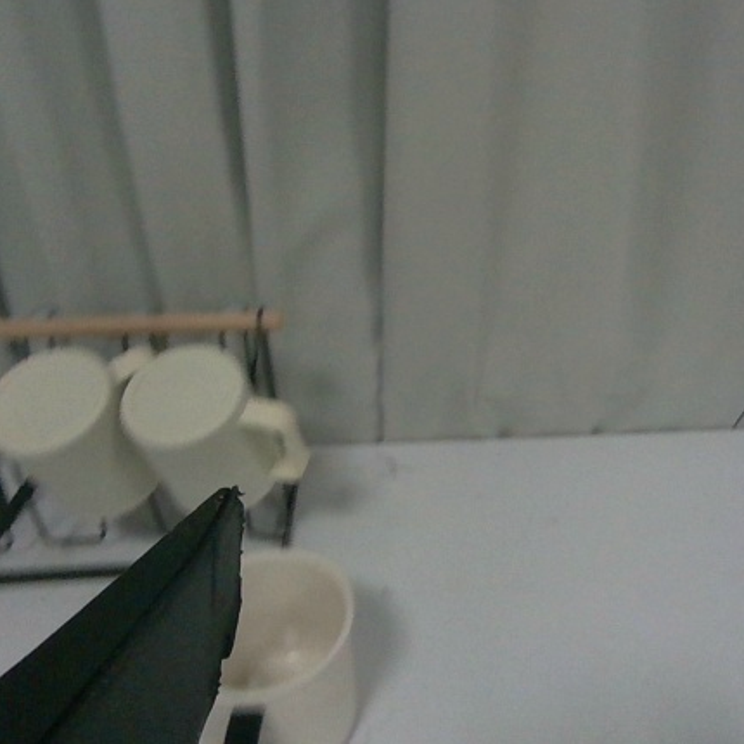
Operator: Horizontal and vertical move so the jaws point at the cup near (x=300, y=639) (millimetres)? Return JSON. Use signs: + is right and down.
Robot: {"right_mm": -99, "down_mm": 322}
